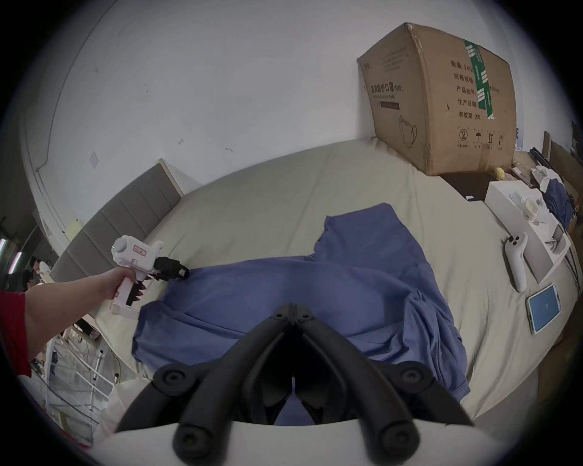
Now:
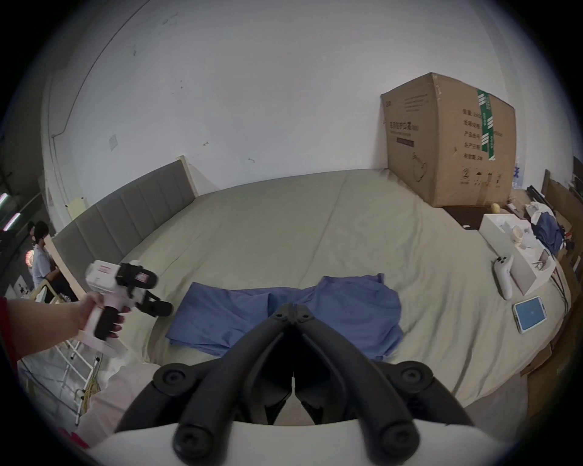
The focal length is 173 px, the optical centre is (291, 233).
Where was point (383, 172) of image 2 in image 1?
[370, 141]
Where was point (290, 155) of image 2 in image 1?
[268, 137]
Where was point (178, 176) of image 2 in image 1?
[159, 180]
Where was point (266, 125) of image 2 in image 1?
[238, 110]
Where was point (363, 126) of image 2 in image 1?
[342, 94]
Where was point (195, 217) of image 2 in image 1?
[179, 220]
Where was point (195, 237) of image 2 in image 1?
[178, 241]
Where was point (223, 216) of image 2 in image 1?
[204, 214]
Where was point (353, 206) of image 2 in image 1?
[336, 183]
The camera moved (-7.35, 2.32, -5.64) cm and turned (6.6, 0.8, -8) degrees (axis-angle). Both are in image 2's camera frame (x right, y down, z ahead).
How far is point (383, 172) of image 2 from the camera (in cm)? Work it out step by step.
Match in image 1: (370, 141)
Lens distortion: too large to triangulate
Depth by eye ≈ 91.7 cm
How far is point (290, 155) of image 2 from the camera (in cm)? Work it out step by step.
Match in image 1: (268, 137)
Lens distortion: too large to triangulate
Depth by eye ≈ 108.3 cm
